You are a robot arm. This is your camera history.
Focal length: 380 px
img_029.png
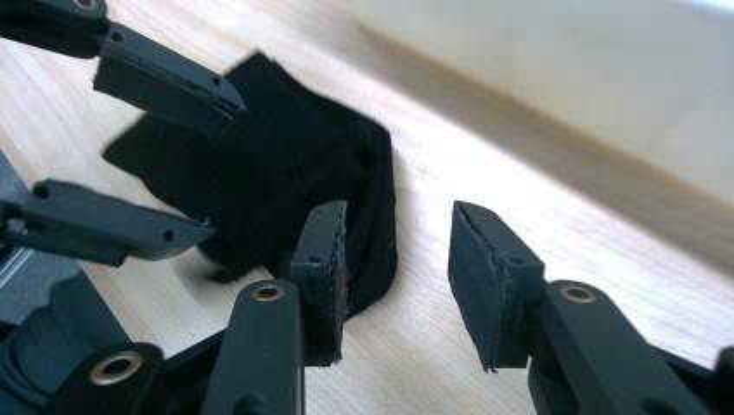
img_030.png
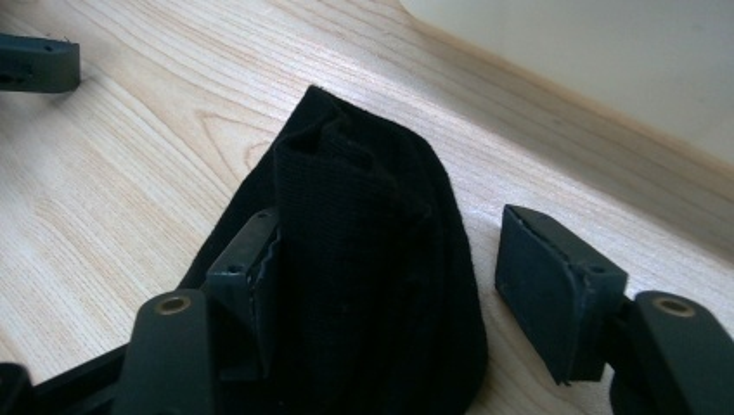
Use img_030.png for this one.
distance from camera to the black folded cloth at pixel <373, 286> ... 8.2 centimetres
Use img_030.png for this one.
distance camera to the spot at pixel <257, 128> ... 14.5 centimetres
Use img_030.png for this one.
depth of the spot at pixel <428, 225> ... 8.6 centimetres
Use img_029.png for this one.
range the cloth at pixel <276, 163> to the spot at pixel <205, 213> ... 4.0 centimetres
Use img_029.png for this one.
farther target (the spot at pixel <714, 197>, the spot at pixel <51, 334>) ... the spot at pixel <51, 334>
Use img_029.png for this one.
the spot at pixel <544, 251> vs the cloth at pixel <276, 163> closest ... the spot at pixel <544, 251>
